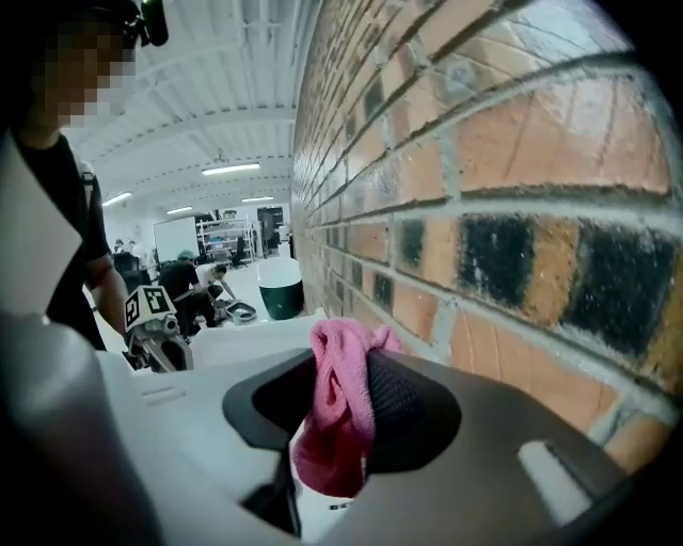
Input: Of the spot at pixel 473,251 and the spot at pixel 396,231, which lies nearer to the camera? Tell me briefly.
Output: The spot at pixel 473,251, I think.
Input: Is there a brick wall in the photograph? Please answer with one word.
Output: Yes
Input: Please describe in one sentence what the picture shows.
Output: A wide-angle view shows a gripper holding a pink cloth beside a brick wall, with a person standing on the left and other people working in a bright room behind.
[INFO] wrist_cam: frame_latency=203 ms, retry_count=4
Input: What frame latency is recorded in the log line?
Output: The recorded frame latency is 203 ms.
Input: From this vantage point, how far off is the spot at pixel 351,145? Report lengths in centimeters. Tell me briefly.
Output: I'd say 21.4 centimeters.
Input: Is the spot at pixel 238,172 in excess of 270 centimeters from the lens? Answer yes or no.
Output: Yes
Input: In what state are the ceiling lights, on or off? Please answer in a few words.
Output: They are switched on.
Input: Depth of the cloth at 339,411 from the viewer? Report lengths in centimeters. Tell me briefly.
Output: Depth: 8.1 centimeters.
